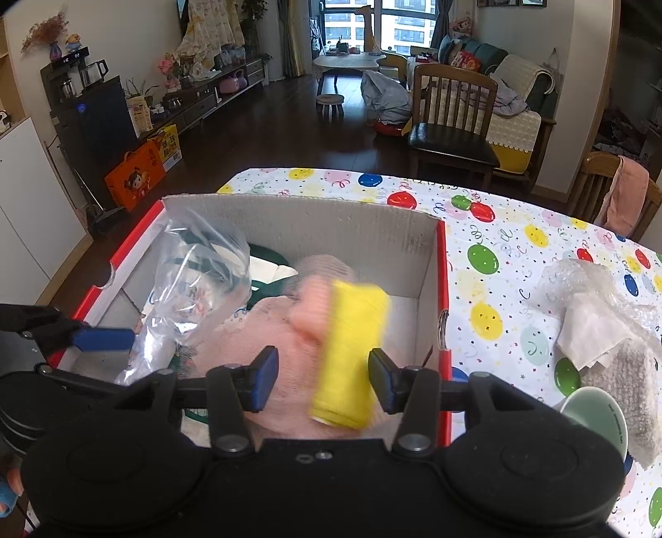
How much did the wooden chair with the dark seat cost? I can't tell its price from the photo.
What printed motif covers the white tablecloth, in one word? Balloons
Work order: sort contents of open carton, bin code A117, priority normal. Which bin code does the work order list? Bin code A117
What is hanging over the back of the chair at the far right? A pink piece of cloth is draped over it.
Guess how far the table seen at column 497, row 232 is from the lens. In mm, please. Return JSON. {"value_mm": 377}
